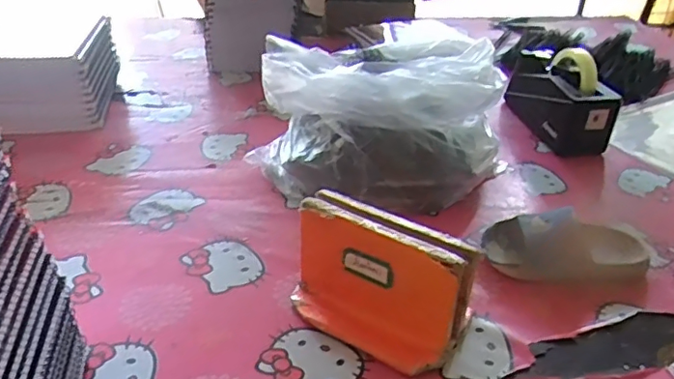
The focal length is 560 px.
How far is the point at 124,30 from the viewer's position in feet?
6.080

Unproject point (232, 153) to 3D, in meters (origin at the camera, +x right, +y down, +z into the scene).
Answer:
(-0.149, -0.051, 0.798)

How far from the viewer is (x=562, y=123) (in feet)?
2.623

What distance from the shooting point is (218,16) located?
0.988 metres

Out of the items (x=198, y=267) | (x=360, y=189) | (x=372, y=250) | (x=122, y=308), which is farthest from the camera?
(x=360, y=189)

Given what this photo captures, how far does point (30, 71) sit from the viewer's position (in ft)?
2.467

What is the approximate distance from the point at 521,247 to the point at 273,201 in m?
0.300

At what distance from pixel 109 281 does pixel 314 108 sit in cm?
29.3

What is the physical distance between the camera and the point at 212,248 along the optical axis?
0.621 m

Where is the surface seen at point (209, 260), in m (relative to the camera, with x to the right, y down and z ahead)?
(-0.138, 0.076, 0.605)

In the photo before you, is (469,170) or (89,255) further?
(469,170)

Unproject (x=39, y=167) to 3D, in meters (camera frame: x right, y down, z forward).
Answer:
(-0.386, -0.028, 0.728)

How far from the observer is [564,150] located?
0.817 m

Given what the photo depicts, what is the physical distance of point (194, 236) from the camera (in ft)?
2.107

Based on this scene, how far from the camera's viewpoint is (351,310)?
51.6cm

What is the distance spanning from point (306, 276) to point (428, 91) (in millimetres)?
268

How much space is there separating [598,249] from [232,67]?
27.42 inches

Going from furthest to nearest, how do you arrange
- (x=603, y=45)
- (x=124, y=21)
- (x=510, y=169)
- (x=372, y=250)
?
(x=124, y=21) > (x=603, y=45) > (x=510, y=169) > (x=372, y=250)

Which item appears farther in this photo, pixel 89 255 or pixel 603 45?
pixel 603 45

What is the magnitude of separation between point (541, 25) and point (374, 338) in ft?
3.780

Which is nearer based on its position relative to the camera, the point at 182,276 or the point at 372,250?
the point at 372,250

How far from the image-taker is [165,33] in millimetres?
1223

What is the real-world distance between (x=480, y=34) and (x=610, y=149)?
24.13 inches
